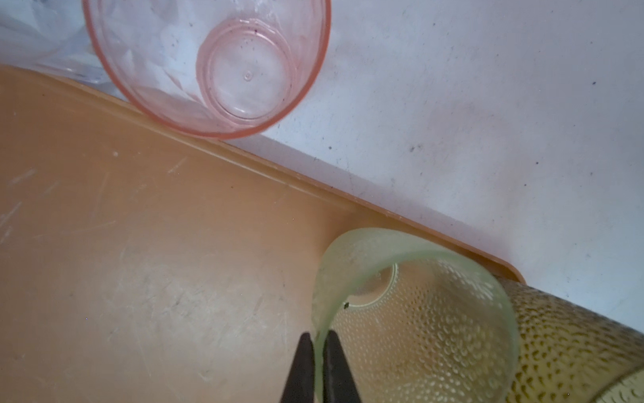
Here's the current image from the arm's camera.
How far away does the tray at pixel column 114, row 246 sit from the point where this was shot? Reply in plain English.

From the viewpoint of this photo, the tray at pixel column 114, row 246 is 0.156 metres away.

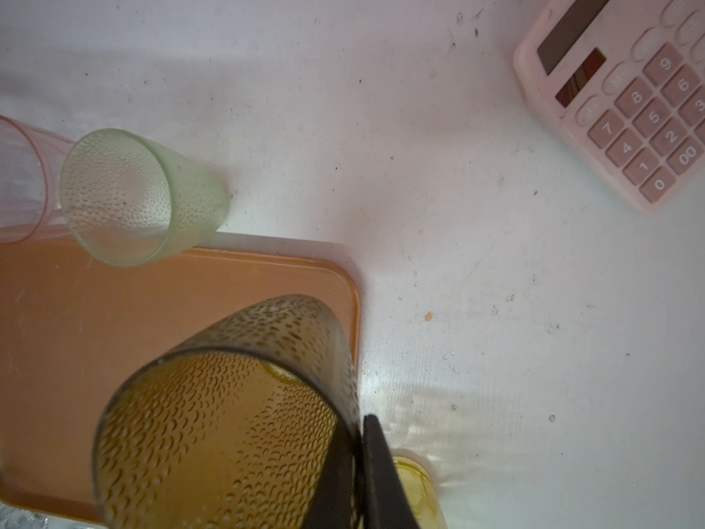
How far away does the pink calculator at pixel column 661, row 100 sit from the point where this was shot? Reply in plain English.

From the viewpoint of this photo, the pink calculator at pixel column 661, row 100 is 0.181 metres away.

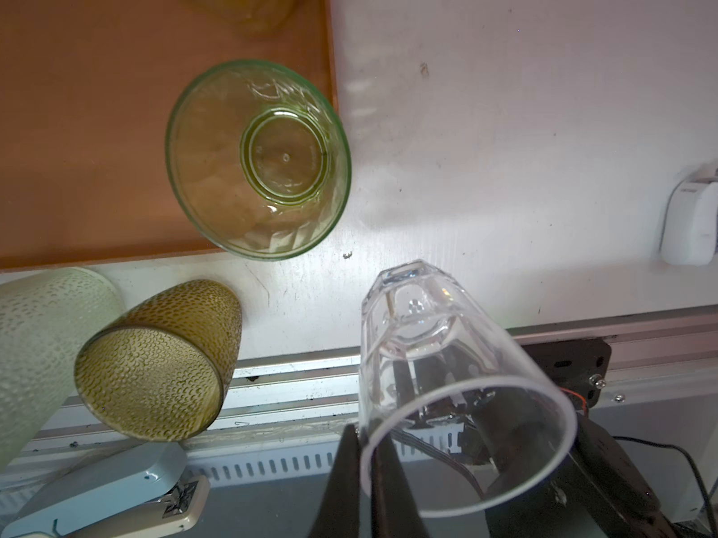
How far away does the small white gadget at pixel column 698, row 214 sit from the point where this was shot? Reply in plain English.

From the viewpoint of this photo, the small white gadget at pixel column 698, row 214 is 0.210 metres away.

